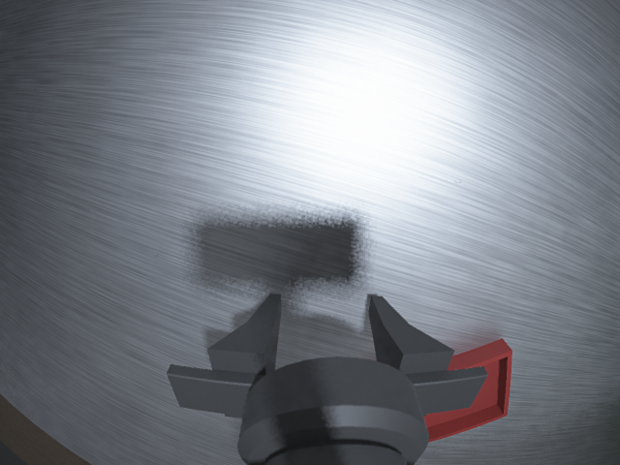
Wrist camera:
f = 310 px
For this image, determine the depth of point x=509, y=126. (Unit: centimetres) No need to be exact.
15
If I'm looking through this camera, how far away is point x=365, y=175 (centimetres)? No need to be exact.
16
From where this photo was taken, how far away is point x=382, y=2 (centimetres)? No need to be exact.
14
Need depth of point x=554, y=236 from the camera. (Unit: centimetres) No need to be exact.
16
